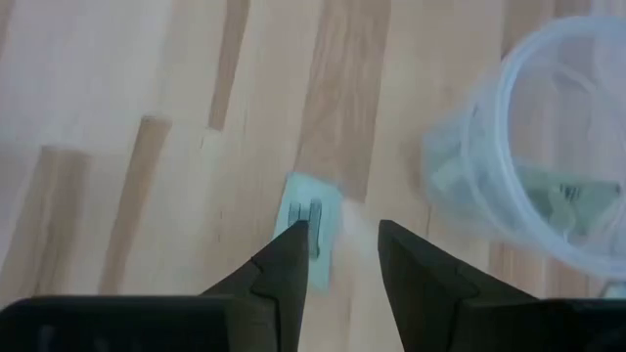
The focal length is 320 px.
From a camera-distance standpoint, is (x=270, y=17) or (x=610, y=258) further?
(x=270, y=17)

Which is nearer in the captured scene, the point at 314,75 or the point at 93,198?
the point at 93,198

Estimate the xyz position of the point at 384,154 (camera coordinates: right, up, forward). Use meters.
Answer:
(0.045, 0.014, 0.201)

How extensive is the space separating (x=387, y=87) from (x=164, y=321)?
19.9 cm

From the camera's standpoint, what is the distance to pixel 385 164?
0.200m

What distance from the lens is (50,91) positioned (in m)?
0.171

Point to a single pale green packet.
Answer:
(312, 227)

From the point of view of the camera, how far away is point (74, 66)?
6.89 inches

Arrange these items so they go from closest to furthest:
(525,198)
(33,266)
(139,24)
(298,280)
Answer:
(298,280) < (525,198) < (33,266) < (139,24)

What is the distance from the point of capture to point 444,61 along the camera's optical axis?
0.218 metres

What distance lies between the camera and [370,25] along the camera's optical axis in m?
0.213

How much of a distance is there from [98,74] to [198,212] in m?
0.096

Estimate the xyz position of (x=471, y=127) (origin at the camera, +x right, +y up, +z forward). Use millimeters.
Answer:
(66, 21, 133)

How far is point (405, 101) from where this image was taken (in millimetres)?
209

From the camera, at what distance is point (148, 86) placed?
18.1 cm

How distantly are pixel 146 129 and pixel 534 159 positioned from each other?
25.5 centimetres

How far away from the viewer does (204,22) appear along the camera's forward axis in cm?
19.2

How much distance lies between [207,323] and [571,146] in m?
0.282
